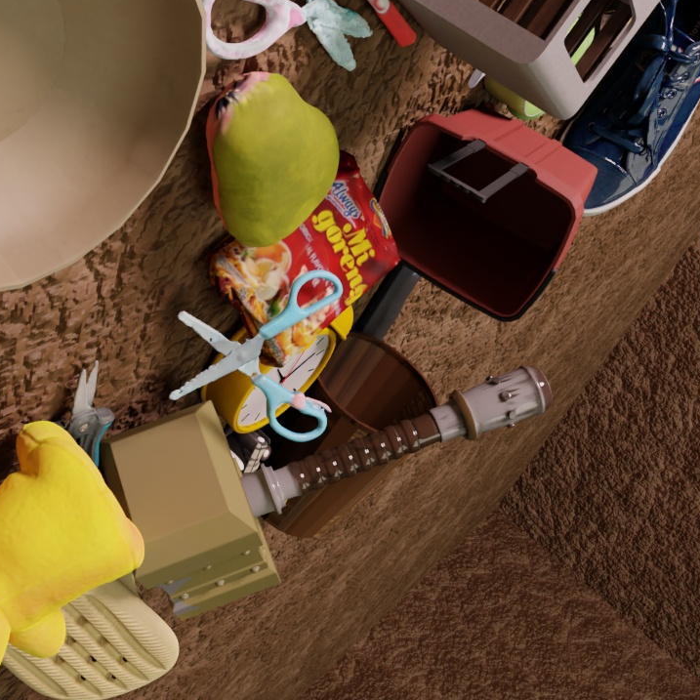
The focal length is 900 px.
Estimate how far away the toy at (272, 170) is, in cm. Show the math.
Opposite edges: (265, 72), (265, 246)
Actual size ≈ 9.7 cm
Size in the image = 246 - 72 = 174 px
Depth = focal length · actual size / size in the image = 900 · 9.7 / 174 = 50.2 cm
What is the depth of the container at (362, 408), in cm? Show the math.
Opposite edges: (400, 353), (277, 529)
Actual size ≈ 20.1 cm
Size in the image = √((400 - 277)² + (529 - 353)²) = 215 px
Depth = focal length · actual size / size in the image = 900 · 20.1 / 215 = 84.1 cm
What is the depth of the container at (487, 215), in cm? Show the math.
Opposite edges: (393, 156), (568, 250)
Actual size ≈ 14.7 cm
Size in the image = √((568 - 393)² + (250 - 156)²) = 199 px
Depth = focal length · actual size / size in the image = 900 · 14.7 / 199 = 66.5 cm
